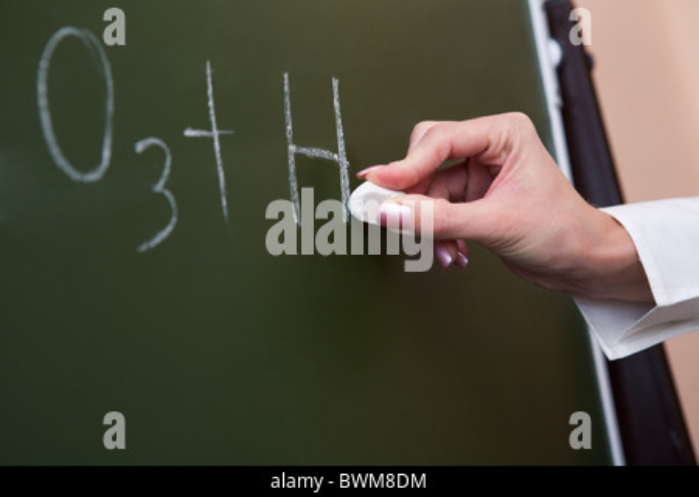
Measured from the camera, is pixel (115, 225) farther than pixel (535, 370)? no
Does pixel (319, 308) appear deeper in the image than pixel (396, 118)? no
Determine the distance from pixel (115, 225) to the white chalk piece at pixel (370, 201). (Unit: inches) 4.8
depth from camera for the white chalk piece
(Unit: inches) 18.0
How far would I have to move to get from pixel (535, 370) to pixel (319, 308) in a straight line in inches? 8.7
